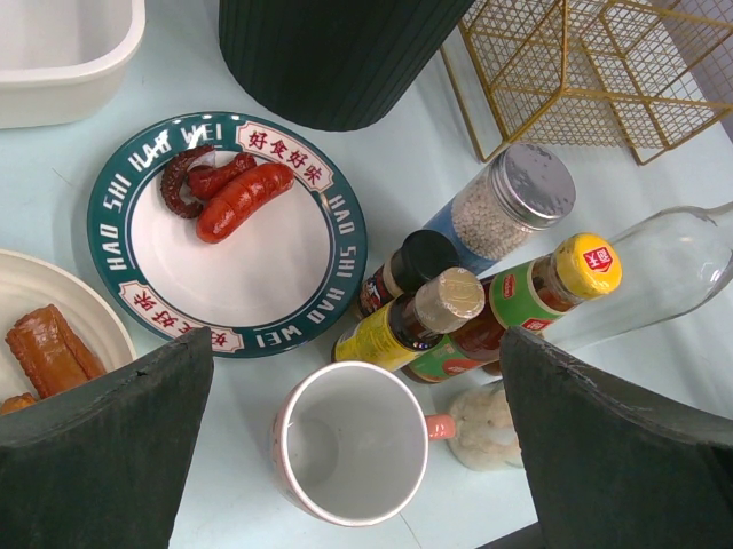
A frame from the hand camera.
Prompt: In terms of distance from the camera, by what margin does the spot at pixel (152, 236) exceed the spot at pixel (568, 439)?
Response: 0.249 m

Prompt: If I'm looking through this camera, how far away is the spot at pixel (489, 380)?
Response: 0.418 m

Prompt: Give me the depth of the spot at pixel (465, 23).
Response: 0.576 m

